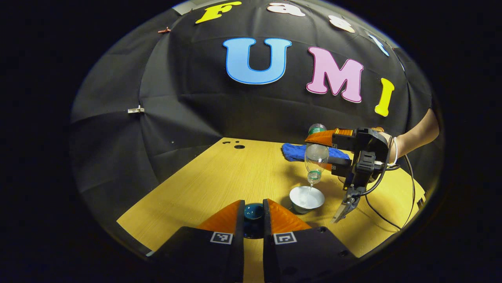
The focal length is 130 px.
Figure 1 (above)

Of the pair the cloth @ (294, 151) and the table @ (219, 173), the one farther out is the cloth.
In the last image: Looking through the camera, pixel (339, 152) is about 0.530 metres away.
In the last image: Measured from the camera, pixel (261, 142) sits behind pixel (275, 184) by 0.379 metres.
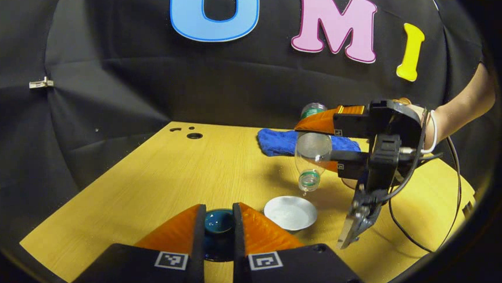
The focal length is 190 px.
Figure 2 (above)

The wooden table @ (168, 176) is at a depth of 0.374 metres.
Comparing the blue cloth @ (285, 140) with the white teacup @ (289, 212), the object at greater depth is the blue cloth.
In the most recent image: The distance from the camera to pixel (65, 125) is 0.411 metres.
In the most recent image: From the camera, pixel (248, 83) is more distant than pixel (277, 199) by 0.318 metres.
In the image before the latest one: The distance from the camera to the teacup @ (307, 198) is 0.241 metres.
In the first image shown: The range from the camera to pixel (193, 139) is 0.707 metres.
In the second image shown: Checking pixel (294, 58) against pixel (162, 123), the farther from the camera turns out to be pixel (162, 123).
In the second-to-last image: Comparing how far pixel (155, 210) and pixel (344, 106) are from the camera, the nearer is pixel (155, 210).
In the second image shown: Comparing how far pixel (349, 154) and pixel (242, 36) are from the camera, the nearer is pixel (349, 154).
